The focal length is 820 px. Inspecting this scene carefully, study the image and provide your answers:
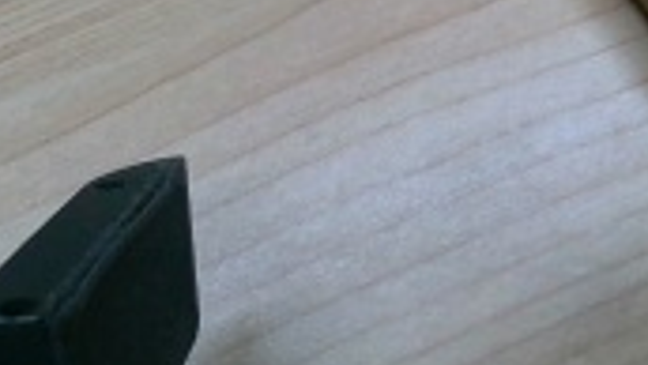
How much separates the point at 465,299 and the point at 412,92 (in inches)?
1.39

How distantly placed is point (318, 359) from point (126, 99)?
5.2cm

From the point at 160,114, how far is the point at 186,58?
11 mm

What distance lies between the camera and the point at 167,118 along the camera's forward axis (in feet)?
0.427

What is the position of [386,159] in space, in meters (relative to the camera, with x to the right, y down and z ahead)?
(0.010, -0.003, 0.125)

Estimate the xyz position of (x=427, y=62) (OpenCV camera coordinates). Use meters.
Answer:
(0.017, -0.020, 0.133)

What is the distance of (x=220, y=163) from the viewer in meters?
0.126

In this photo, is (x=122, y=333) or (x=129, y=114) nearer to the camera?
(x=122, y=333)

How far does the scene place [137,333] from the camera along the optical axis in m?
0.079

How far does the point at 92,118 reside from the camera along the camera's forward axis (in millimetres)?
131

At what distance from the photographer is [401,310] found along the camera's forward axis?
0.374 feet

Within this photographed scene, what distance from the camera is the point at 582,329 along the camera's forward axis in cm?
11.1

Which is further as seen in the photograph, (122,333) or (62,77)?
(62,77)

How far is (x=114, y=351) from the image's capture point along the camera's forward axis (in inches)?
2.94

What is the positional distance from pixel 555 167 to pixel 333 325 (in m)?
0.042

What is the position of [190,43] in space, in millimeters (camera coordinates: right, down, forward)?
(-22, -23, 137)

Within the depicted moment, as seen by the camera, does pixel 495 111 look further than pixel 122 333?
Yes

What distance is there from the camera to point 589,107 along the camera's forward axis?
0.419 ft

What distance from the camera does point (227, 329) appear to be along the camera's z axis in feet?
0.374

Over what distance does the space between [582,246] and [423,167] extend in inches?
1.03
